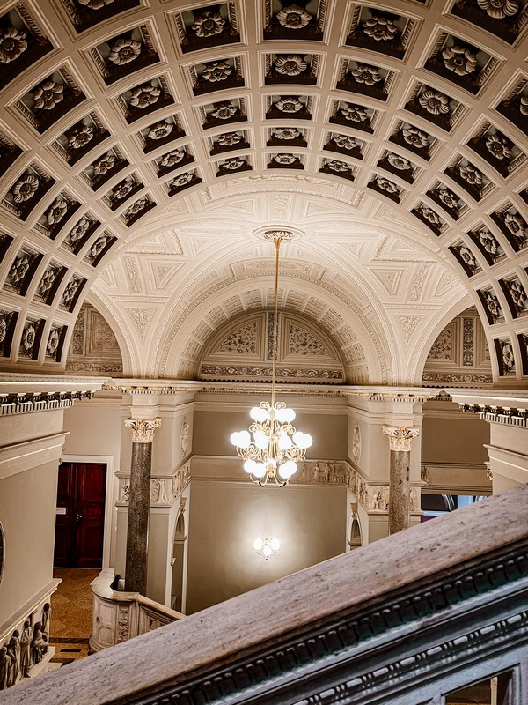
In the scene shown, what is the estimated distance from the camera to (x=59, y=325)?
22.0 feet

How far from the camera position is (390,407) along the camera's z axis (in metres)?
12.2

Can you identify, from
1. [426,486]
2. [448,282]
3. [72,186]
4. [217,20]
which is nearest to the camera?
[217,20]

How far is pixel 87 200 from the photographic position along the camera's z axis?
5.62m

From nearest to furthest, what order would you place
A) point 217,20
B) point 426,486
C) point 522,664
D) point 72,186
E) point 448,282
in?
point 522,664 < point 217,20 < point 72,186 < point 448,282 < point 426,486

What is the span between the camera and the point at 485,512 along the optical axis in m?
1.16

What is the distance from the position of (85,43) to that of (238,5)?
3.63 feet

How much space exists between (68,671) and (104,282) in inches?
416

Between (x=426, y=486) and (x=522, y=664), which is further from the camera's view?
(x=426, y=486)

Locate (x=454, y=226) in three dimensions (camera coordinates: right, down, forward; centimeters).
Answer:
(208, -137, 602)

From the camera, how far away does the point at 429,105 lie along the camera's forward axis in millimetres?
4766

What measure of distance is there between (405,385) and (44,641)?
8318mm

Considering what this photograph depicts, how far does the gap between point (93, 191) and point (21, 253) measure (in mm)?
960

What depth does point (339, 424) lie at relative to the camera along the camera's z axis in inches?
650

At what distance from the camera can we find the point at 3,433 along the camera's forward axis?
518cm

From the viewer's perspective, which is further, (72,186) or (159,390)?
(159,390)

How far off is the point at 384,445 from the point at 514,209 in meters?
8.52

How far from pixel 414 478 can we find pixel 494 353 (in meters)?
7.19

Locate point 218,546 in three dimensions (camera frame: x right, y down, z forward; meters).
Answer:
(-1.34, 5.75, 16.31)

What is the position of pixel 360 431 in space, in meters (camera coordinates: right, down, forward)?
(2.48, 2.03, 14.19)

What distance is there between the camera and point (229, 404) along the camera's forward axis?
16.5m

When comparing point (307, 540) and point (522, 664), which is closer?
point (522, 664)

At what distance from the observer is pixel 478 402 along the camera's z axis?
633cm
